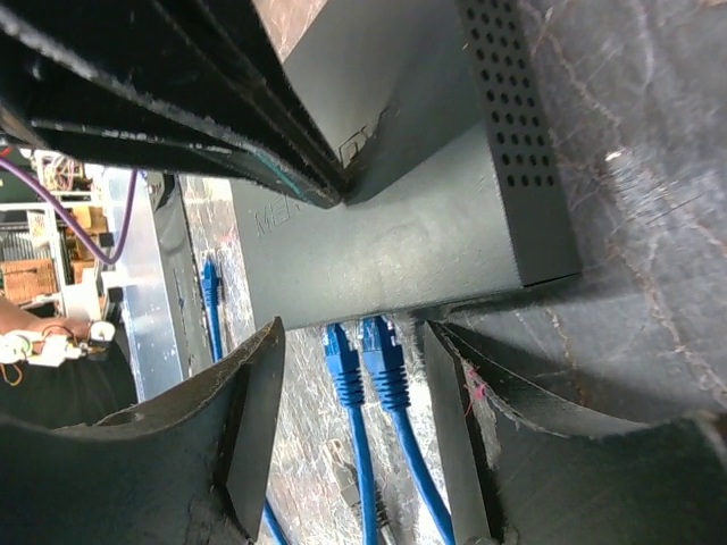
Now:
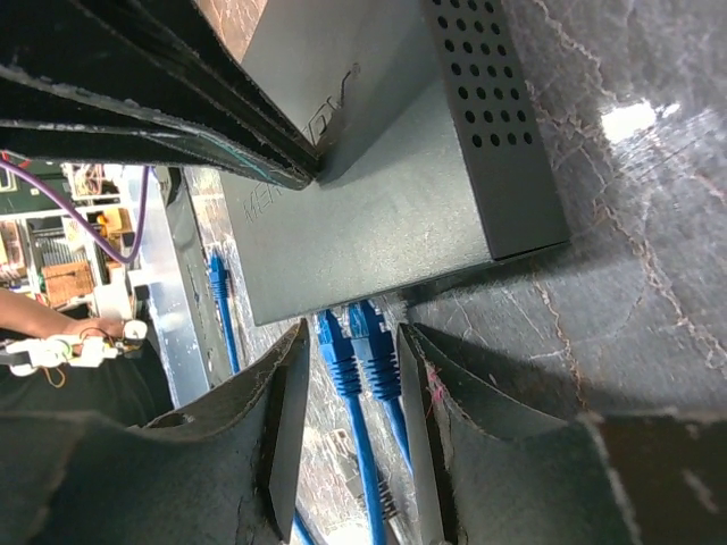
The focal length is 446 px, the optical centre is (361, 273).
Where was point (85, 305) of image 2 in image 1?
[52, 304]
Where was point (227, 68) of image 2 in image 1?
[287, 95]
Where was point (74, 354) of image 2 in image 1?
[34, 352]
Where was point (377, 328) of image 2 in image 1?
[389, 342]
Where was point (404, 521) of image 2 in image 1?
[396, 530]
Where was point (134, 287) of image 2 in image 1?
[107, 289]
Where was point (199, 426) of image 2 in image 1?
on the gripper
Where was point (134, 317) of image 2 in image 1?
[103, 318]
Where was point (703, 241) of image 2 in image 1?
[701, 281]
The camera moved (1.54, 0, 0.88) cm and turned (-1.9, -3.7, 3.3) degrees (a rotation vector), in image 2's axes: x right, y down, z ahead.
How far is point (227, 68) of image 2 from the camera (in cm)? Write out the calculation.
Match in image 1: (287, 95)
Lens distortion: small
With the camera's turn undone = (287, 95) rotated by (1.9, 3.7, -3.3) degrees = (305, 83)
Shift in x = 305 - 227 = 78 px
Pixels from centre = 305 - 361 = -56 px
Depth = (focal length * move right - pixels from centre * move ahead) / shift = (446 * 1.54 - (-56) * 0.88) / 78 = (686.84 - (-49.28)) / 78 = 736.12 / 78 = 9.4 cm
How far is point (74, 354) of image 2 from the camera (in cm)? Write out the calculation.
Match in image 1: (34, 352)
Lens distortion: small
With the camera's turn undone = (34, 352) rotated by (1.9, 3.7, -3.3) degrees = (82, 351)
Shift in x = 82 - 74 = 8 px, too small to triangulate
Estimated depth ≈ 88.2 cm
